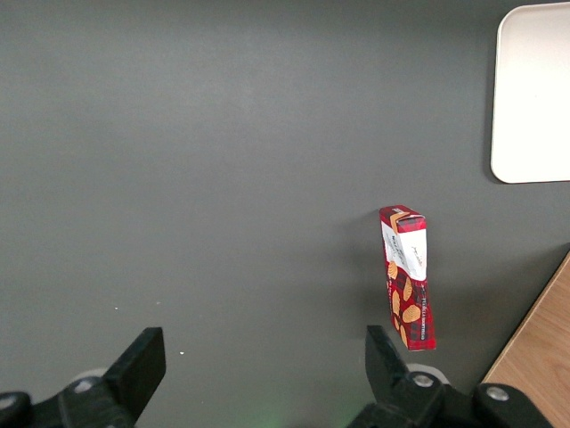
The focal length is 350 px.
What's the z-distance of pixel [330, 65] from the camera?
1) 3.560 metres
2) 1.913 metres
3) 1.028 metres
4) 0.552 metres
4)
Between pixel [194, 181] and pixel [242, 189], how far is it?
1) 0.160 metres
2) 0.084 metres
2)
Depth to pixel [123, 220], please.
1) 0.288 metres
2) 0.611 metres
2)
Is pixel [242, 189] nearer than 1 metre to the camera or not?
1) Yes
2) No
1)
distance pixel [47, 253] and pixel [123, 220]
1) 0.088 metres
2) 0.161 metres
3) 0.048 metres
2)
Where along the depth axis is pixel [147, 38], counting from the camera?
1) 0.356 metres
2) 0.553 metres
2)
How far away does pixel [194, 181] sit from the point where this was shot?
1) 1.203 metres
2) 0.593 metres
2)
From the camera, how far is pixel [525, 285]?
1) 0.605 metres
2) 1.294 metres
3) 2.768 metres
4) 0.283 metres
1)
